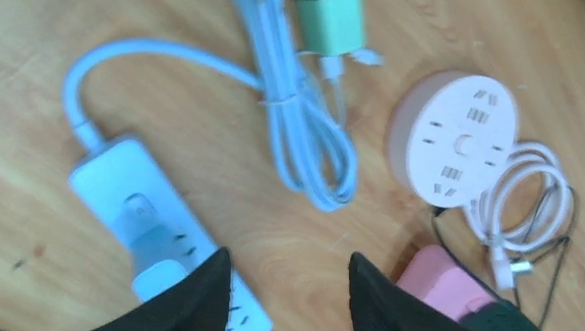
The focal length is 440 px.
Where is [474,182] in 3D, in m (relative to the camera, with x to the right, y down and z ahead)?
(0.142, 0.014, 0.343)

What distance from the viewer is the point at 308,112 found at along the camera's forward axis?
0.925 feet

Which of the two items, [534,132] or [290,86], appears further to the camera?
[534,132]

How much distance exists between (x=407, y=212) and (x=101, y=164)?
0.786 feet

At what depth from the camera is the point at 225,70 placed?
0.254 meters

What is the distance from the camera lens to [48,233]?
0.267 m

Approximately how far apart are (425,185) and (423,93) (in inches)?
2.65

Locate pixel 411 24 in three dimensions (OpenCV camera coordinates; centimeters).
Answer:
(8.4, -9.8, 31.6)

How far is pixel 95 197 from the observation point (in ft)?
0.805

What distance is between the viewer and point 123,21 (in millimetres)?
251

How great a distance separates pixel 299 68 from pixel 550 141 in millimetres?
267

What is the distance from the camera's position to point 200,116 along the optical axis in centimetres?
28.1

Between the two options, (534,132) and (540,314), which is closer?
(534,132)

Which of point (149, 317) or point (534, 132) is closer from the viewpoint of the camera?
point (149, 317)

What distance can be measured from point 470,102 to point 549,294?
29.0 centimetres

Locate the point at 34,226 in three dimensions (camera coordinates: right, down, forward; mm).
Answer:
(-157, 37, 263)

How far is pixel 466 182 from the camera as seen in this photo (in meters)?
0.340

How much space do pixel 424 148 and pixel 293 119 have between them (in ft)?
0.345

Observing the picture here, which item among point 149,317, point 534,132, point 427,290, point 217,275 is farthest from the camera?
point 534,132

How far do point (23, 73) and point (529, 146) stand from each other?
1.252 feet

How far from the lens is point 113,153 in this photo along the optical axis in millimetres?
242

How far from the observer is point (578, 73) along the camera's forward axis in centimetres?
38.8

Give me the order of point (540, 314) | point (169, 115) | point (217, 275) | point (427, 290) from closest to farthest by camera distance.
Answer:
1. point (217, 275)
2. point (169, 115)
3. point (427, 290)
4. point (540, 314)
